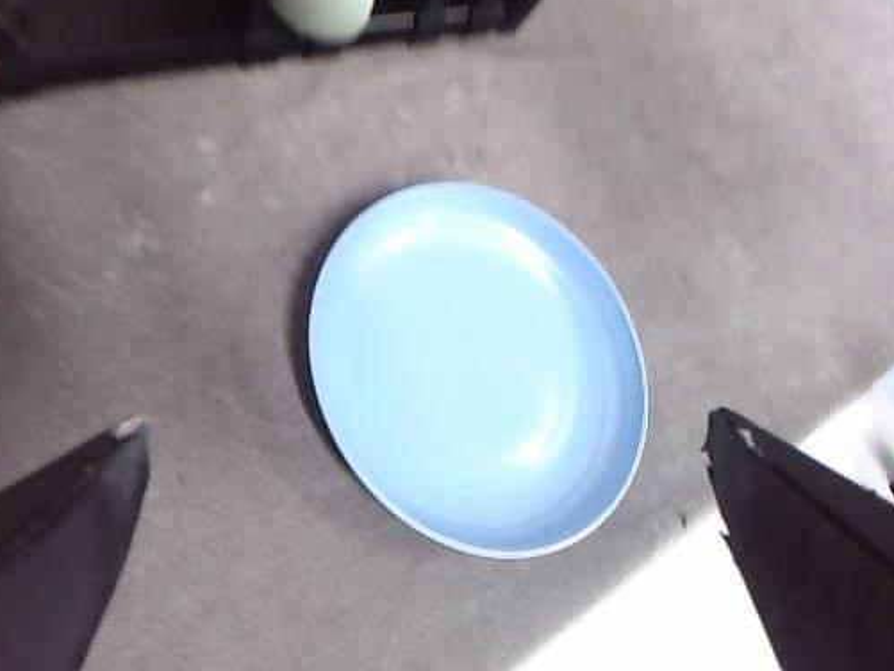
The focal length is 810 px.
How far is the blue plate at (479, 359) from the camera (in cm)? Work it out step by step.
True span ≈ 20.4 cm
Opposite edges: (353, 216), (601, 525)
Span in the image = √((601 − 353)² + (525 − 216)²) = 396 px
Distance = focal length × true span ÷ span in the image = 810 × 20.4 ÷ 396 = 41.7 cm
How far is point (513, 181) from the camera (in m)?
0.518
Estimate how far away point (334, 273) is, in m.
0.415
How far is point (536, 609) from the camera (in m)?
0.404
